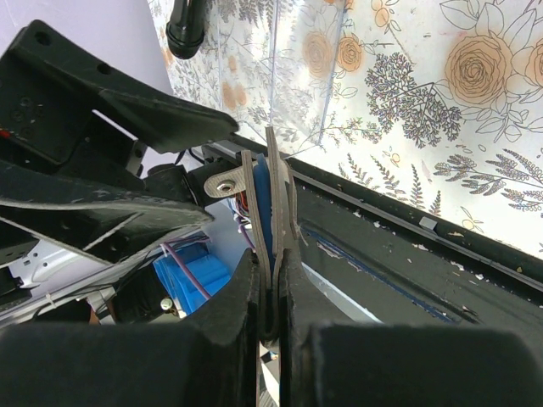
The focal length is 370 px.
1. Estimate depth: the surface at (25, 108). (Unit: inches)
7.6 inches
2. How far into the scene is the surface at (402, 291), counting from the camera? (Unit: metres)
0.344 metres
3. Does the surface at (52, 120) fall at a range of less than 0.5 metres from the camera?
yes
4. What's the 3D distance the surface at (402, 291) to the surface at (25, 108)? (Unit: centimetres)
32.4 centimetres
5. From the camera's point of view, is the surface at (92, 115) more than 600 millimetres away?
no
